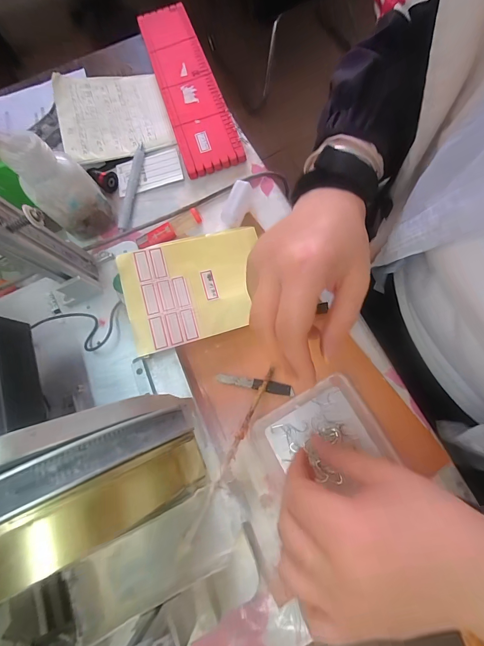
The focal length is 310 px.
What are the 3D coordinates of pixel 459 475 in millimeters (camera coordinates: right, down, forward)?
(198, 131, 300)

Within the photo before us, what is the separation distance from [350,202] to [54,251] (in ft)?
0.863

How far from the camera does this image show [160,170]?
40.1cm

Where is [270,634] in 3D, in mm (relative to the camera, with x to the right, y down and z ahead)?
(26, 249, 308)

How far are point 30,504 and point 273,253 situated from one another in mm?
166

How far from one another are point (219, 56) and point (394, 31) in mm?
1319

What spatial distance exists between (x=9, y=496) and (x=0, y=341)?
16.6cm

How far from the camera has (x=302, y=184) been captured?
0.243m

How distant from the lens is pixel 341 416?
0.316 m

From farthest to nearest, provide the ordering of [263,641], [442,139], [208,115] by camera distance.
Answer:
[208,115] → [263,641] → [442,139]

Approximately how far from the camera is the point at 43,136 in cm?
41.4

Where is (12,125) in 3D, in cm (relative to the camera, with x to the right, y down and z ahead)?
(-35.2, -30.9, 45.4)

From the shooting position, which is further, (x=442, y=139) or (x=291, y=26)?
(x=291, y=26)

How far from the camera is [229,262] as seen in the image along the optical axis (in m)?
0.342

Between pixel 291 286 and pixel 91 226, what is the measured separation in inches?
11.92

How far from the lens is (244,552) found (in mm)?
296

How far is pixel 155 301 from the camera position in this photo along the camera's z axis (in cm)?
31.9

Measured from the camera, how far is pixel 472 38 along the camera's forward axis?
0.480 feet

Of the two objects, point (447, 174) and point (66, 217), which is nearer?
point (447, 174)

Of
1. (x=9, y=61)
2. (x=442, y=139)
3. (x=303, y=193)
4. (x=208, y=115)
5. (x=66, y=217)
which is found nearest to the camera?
(x=442, y=139)

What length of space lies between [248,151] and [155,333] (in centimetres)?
26.9

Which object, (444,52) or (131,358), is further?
(131,358)

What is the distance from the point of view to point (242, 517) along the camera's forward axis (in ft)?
0.970
